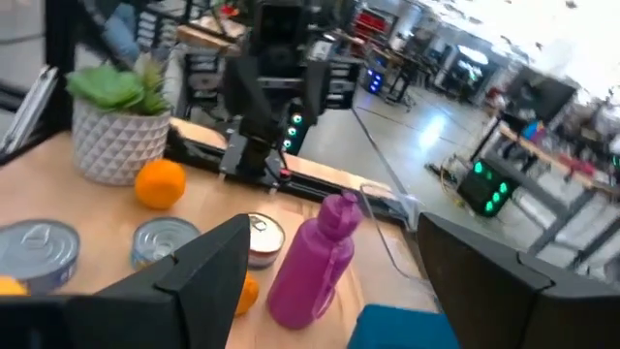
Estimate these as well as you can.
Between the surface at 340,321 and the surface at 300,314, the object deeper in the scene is the surface at 340,321.
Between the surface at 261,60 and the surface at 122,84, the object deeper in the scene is the surface at 122,84.
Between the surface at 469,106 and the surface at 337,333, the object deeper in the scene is the surface at 469,106.
